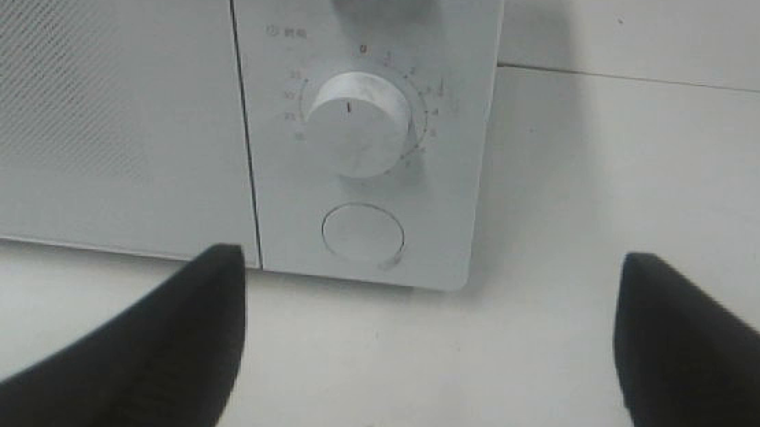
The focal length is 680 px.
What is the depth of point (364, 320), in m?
0.312
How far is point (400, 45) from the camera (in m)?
0.243
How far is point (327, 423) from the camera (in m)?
0.267
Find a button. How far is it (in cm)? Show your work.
Position in the image: (363, 236)
Edges: (322, 226), (403, 240)
Apparent size = sqrt((403 - 322)**2 + (240 - 226)**2) = 82 px
Actual size ~ 3.5 cm
Distance = focal length * actual size / apparent size = 680 * 3.5 / 82 = 29.0 cm
